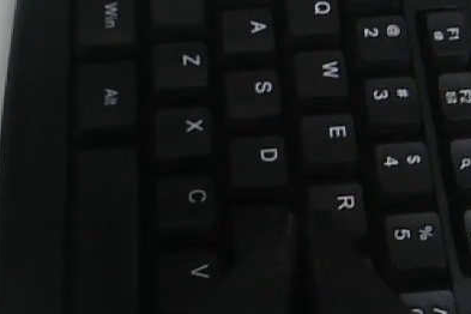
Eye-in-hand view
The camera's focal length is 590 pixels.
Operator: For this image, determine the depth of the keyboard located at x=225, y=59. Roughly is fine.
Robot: The keyboard is at a depth of 162mm.
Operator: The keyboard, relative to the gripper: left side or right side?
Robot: In the photo, the keyboard is found to the left of the gripper.
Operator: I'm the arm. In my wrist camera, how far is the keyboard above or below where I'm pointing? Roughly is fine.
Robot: According to the wrist camera, the keyboard sits relative to the claw's center line at 32mm up.
